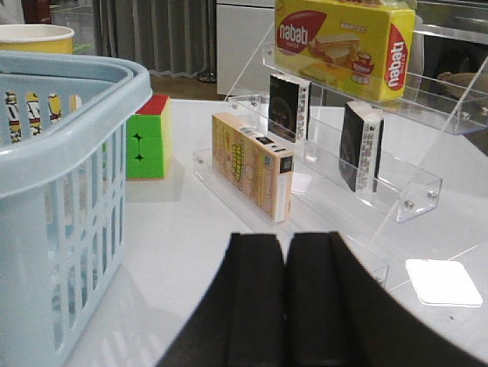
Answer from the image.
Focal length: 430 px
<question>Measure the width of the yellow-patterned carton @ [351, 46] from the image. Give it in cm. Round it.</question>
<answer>9 cm</answer>
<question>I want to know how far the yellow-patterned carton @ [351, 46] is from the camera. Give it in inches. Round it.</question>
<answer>18 in</answer>
